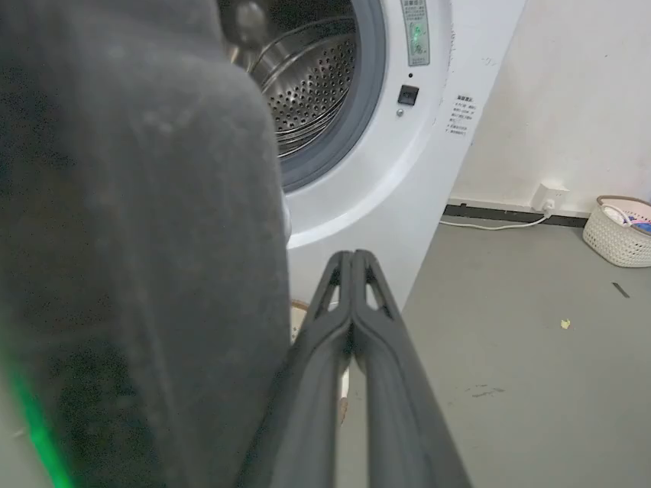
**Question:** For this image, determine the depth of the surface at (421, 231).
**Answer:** around 54.0 centimeters

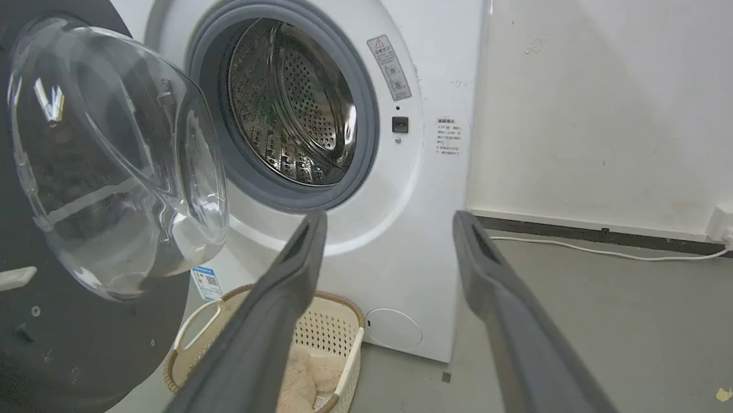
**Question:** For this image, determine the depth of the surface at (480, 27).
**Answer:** around 32.4 centimeters

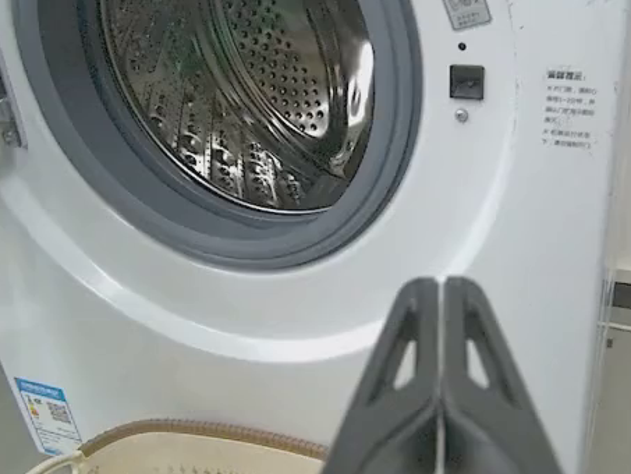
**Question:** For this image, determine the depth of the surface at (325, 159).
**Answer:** around 93.0 centimeters

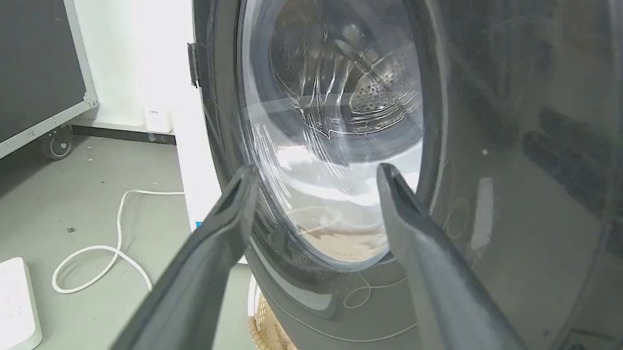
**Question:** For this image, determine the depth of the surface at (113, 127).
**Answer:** around 116.3 centimeters

